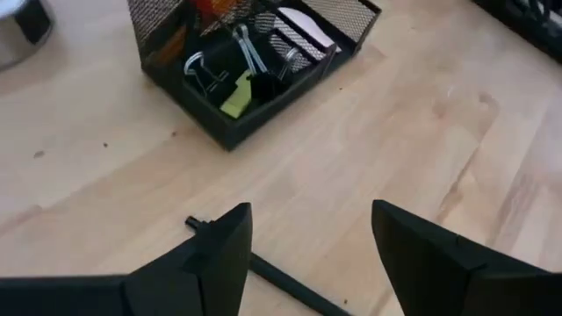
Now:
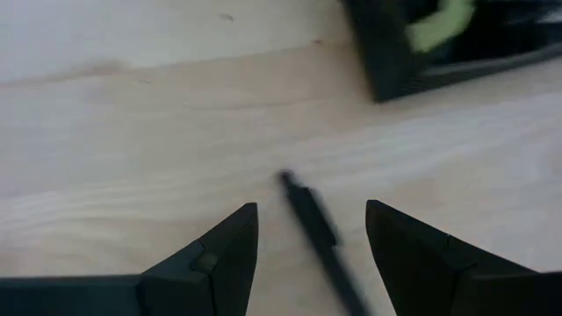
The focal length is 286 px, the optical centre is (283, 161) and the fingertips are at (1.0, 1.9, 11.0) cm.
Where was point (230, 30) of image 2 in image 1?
[111, 150]
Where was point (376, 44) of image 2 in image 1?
[210, 123]
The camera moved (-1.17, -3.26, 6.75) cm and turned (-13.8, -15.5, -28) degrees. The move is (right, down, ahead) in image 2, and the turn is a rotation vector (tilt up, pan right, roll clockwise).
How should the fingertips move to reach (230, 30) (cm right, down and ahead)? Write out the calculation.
Same point in image 1: (111, 150)
Lens distortion: small
Without the rotation = (111, 150) rotated by (13.8, 15.5, 28) degrees = (233, 27)
Parallax in x = 233 - 230 = 3 px, too small to triangulate
Depth by eye ~ 13.8 cm
Right of the camera = (x - centre x) * depth / focal length = (230 - 283) * 13.8 / 286 = -2.6 cm
Down from the camera = (y - centre y) * depth / focal length = (30 - 161) * 13.8 / 286 = -6.3 cm
Offset = (right, down, depth) - fingertips = (-2.6, -6.3, 13.8) - (1.0, 1.9, 11.0) = (-3.6, -8.2, 2.8) cm
Between the fingers? no
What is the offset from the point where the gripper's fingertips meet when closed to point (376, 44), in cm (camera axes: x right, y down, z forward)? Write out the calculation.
Same point in image 1: (210, 123)
Lens distortion: small
Without the rotation = (210, 123) rotated by (13.8, 15.5, 28) degrees = (329, 40)
Parallax in x = 329 - 376 = -47 px
Pixels from centre = 329 - 283 = 46 px
Depth = (focal length * move right - pixels from centre * move ahead) / parallax = (286 * (-1.17) - 46 * 6.75) / (-47) = (-334.62 - 310.5) / (-47) = -645.12 / (-47) = 13.7 cm
Right of the camera = (x - centre x) * depth / focal length = (376 - 283) * 13.7 / 286 = 4.5 cm
Down from the camera = (y - centre y) * depth / focal length = (44 - 161) * 13.7 / 286 = -5.6 cm
Offset = (right, down, depth) - fingertips = (4.5, -5.6, 13.7) - (1.0, 1.9, 11.0) = (3.5, -7.5, 2.7) cm
Between the fingers? no
